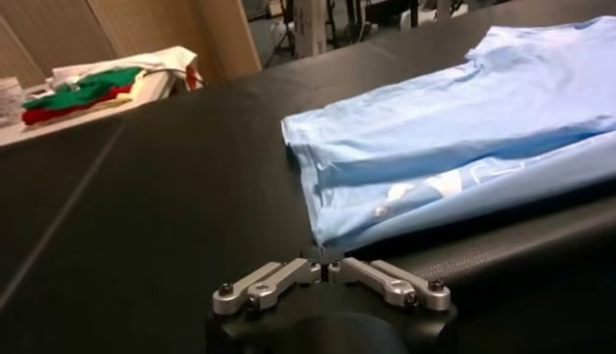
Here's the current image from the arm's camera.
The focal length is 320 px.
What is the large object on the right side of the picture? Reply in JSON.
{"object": "light blue shirt"}
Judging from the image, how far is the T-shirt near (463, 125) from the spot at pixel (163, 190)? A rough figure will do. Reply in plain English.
The actual distance between the T-shirt near (463, 125) and the spot at pixel (163, 190) is close to 14 inches.
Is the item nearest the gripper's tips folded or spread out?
It is folded.
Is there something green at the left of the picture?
Yes, some green cloth.
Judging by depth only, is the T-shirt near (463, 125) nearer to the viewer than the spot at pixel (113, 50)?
yes
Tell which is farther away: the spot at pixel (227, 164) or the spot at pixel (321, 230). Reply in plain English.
Comparing the spot at pixel (321, 230) and the spot at pixel (227, 164), the more distant object is the spot at pixel (227, 164).
